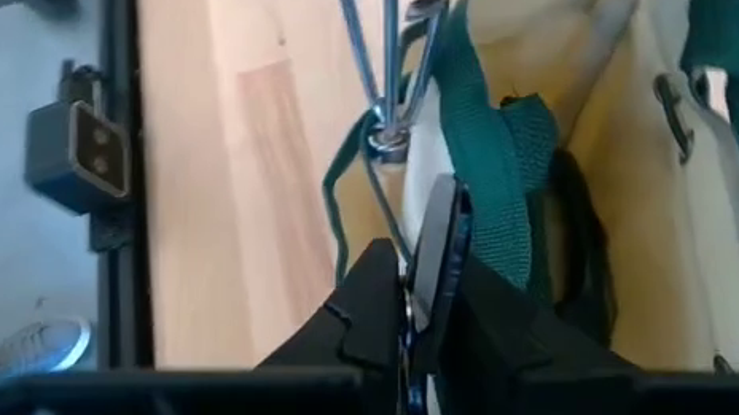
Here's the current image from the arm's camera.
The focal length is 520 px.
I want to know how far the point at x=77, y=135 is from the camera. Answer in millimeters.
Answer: It's 249 mm away.
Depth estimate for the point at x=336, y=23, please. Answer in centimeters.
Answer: Around 32 cm.
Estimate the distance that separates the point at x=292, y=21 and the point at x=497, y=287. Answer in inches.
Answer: It's about 11 in.
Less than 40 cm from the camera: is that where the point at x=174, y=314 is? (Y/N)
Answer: Y
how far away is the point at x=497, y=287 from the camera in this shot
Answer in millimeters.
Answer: Roughly 82 mm from the viewpoint.
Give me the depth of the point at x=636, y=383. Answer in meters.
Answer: Roughly 0.04 m.
